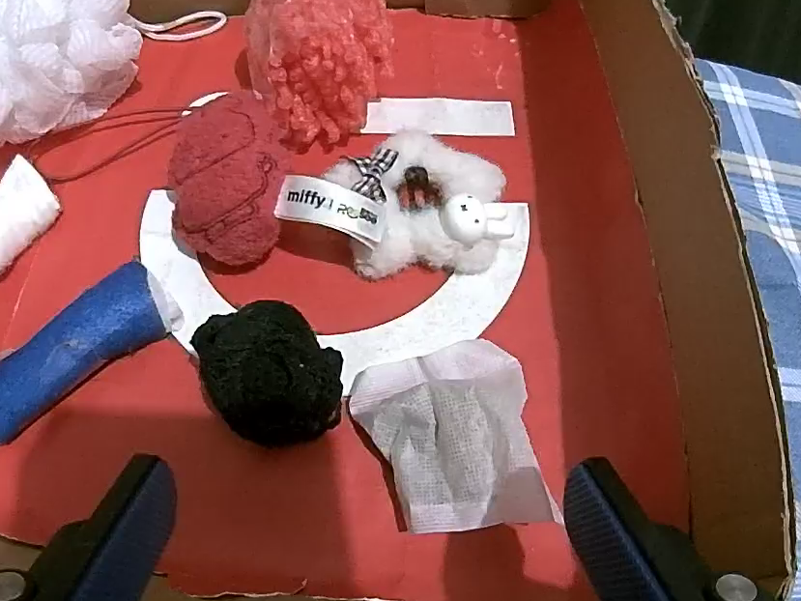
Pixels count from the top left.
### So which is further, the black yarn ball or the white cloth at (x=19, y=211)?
the white cloth

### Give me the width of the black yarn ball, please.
3.7 centimetres

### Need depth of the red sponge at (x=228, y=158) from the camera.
17.8 centimetres

